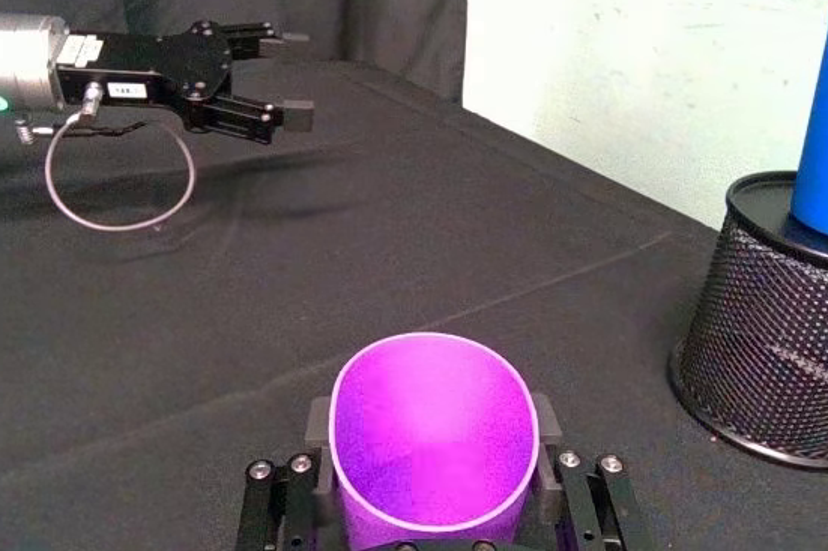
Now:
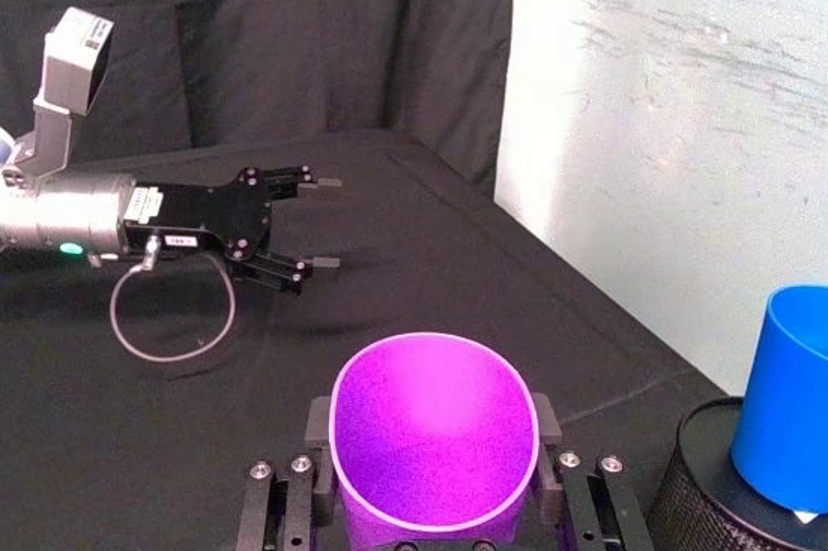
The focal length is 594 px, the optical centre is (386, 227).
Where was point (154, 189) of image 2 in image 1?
[91, 37]
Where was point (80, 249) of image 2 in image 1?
[4, 105]
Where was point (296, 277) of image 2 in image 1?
[265, 117]
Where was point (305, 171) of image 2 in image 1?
[267, 27]
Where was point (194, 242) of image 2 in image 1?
[143, 92]
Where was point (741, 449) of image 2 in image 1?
[806, 194]
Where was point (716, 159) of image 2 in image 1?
[688, 59]
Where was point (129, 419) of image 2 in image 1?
[76, 298]
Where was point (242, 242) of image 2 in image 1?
[200, 84]
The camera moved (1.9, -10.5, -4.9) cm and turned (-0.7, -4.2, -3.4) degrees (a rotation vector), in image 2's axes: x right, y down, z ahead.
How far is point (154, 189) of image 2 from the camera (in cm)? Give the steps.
Match in image 1: (91, 37)
Lens distortion: small
With the camera's turn undone = (91, 37) rotated by (0.7, 4.2, 3.4) degrees = (154, 20)
Parallax in y = 20 - 189 = -169 px
Pixels from centre = 20 - 227 = -207 px
Depth = (focal length * move down - pixels from centre * move ahead) / parallax = (594 * (-10.5) - (-207) * (-4.9)) / (-169) = (-6237 - 1014.3) / (-169) = -7251.3 / (-169) = 42.9 cm
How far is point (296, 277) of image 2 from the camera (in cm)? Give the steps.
Match in image 1: (265, 117)
Lens distortion: small
With the camera's turn undone = (265, 117) rotated by (0.7, 4.2, 3.4) degrees = (316, 105)
Parallax in y = 105 - 277 = -172 px
Pixels from centre = 105 - 227 = -122 px
Depth = (focal length * move down - pixels from centre * move ahead) / parallax = (594 * (-10.5) - (-122) * (-4.9)) / (-172) = (-6237 - 597.8) / (-172) = -6834.8 / (-172) = 39.7 cm
